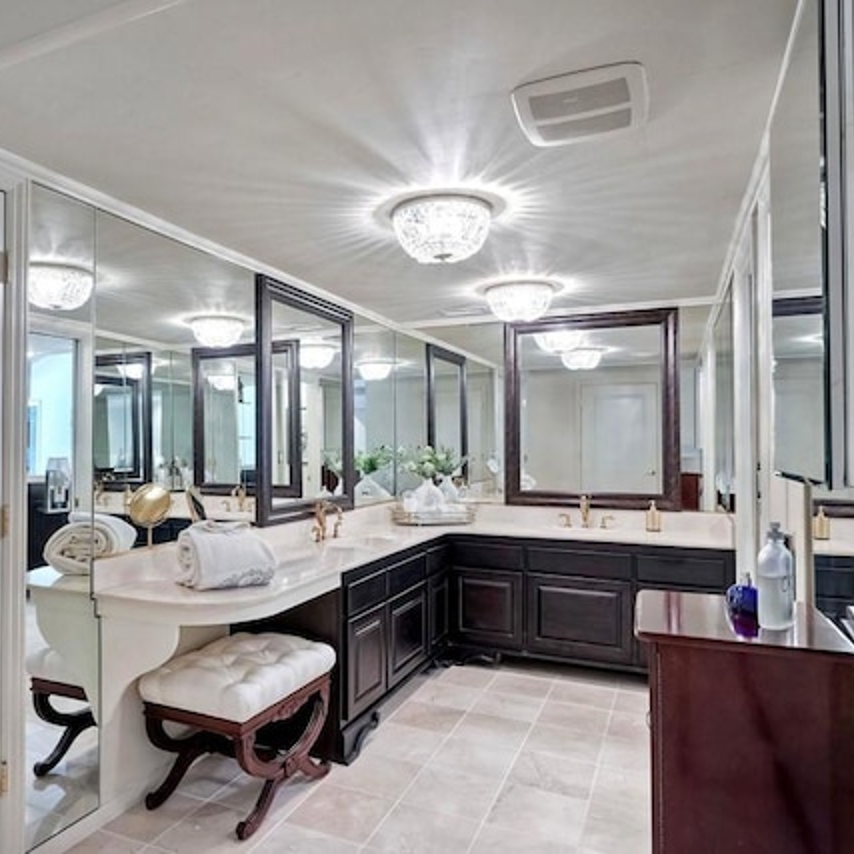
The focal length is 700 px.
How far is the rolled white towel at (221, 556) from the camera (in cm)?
265.8
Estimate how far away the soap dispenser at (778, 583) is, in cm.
150.8
